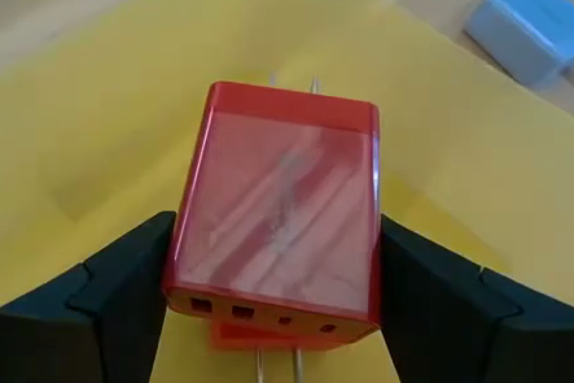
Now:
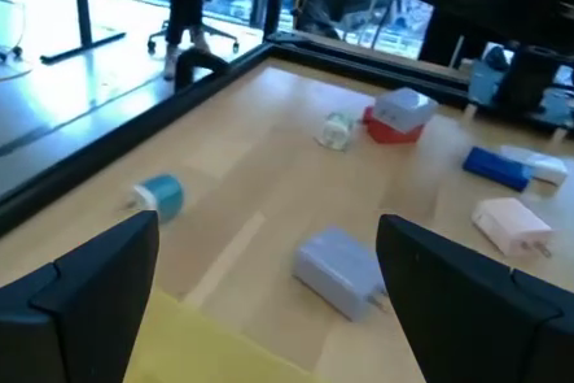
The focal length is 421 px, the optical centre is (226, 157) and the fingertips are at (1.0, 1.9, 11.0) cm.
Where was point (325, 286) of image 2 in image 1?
[507, 46]
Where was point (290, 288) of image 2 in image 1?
[458, 43]
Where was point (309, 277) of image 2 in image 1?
[485, 34]
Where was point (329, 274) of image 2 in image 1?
[522, 29]
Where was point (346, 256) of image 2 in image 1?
[551, 14]
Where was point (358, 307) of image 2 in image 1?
[547, 74]
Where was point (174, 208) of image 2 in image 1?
out of view
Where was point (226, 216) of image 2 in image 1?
out of view
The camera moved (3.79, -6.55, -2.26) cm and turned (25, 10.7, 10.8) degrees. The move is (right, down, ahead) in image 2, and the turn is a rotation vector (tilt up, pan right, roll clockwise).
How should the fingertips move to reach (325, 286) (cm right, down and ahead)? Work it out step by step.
In image 1: (507, 46)
Lens distortion: small
Without the rotation = (507, 46) rotated by (-25, -10.7, -10.8) degrees = (391, 196)
Disparity in y = 196 - 286 = -90 px
Pixels from centre = 196 - 157 = 39 px
Depth = (focal length * move down - pixels from centre * move ahead) / disparity = (421 * (-6.55) - 39 * (-2.26)) / (-90) = (-2757.55 - (-88.14)) / (-90) = -2669.41 / (-90) = 29.7 cm
Right of the camera = (x - centre x) * depth / focal length = (325 - 226) * 29.7 / 421 = 7.0 cm
Down from the camera = (y - centre y) * depth / focal length = (286 - 157) * 29.7 / 421 = 9.1 cm
From the fingertips = (right, down, depth) - fingertips = (7.0, 9.1, 29.7) - (1.0, 1.9, 11.0) = (6.0, 7.2, 18.7) cm
Between the fingers? no
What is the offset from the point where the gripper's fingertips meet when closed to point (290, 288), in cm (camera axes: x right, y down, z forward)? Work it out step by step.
In image 1: (458, 43)
Lens distortion: small
Without the rotation = (458, 43) rotated by (-25, -10.7, -10.8) degrees = (352, 201)
Disparity in y = 201 - 288 = -87 px
Pixels from centre = 201 - 157 = 44 px
Depth = (focal length * move down - pixels from centre * move ahead) / disparity = (421 * (-6.55) - 44 * (-2.26)) / (-87) = (-2757.55 - (-99.44)) / (-87) = -2658.11 / (-87) = 30.6 cm
Right of the camera = (x - centre x) * depth / focal length = (290 - 226) * 30.6 / 421 = 4.7 cm
Down from the camera = (y - centre y) * depth / focal length = (288 - 157) * 30.6 / 421 = 9.5 cm
From the fingertips = (right, down, depth) - fingertips = (4.7, 9.5, 30.6) - (1.0, 1.9, 11.0) = (3.7, 7.6, 19.6) cm
Between the fingers? no
